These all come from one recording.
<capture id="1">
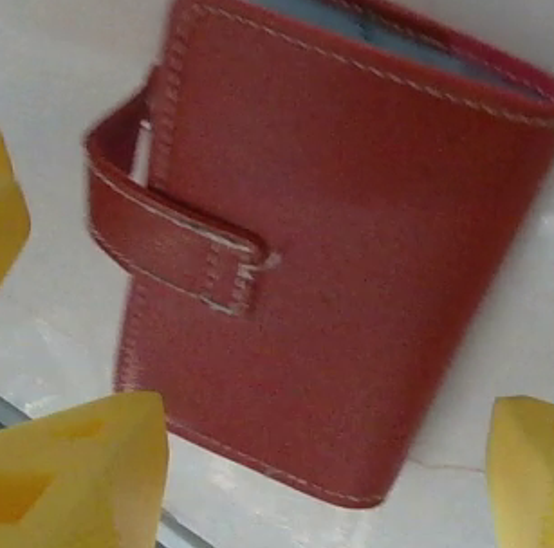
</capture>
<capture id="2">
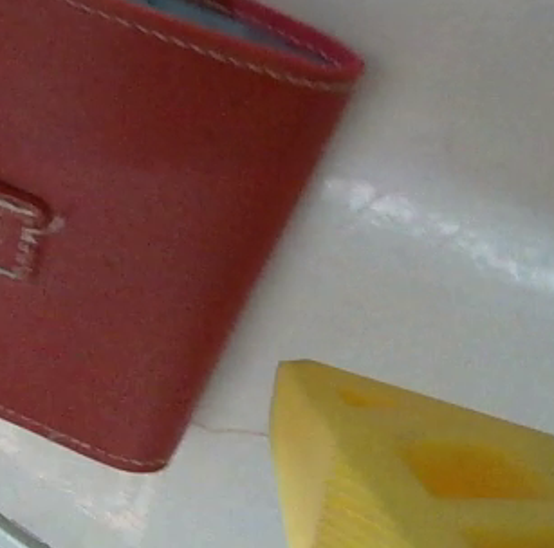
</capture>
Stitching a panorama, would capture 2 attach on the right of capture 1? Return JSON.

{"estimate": "yes"}

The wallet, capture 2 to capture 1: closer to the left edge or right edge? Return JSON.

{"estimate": "right edge"}

